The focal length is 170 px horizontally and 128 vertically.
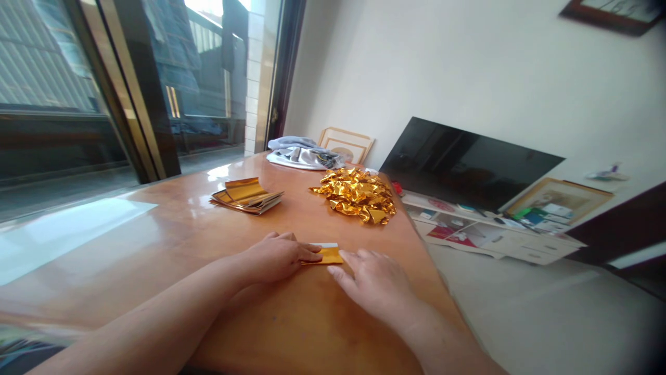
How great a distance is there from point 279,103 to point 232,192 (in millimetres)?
1142

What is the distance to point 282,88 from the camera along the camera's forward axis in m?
1.16

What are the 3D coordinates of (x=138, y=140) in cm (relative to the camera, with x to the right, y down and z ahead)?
(-70.9, -25.1, 60.4)

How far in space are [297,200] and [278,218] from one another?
5.80 inches

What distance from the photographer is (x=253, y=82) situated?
3.885 ft

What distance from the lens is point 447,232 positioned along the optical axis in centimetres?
180.4

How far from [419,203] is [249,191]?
1394mm

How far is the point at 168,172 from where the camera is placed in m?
0.68

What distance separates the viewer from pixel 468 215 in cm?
155.8

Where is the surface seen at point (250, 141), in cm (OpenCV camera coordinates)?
(-73.0, -58.3, 144.4)

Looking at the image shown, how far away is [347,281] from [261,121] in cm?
175.1

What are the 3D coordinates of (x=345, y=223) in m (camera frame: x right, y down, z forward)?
(0.034, 0.128, 0.512)

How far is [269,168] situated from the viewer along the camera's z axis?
5.064 feet

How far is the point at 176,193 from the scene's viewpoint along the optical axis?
1.510 ft

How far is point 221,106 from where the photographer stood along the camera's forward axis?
3.24m

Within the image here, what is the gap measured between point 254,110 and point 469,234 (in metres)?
2.56

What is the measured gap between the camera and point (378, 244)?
1.439 feet

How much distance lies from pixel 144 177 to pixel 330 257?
0.90 m
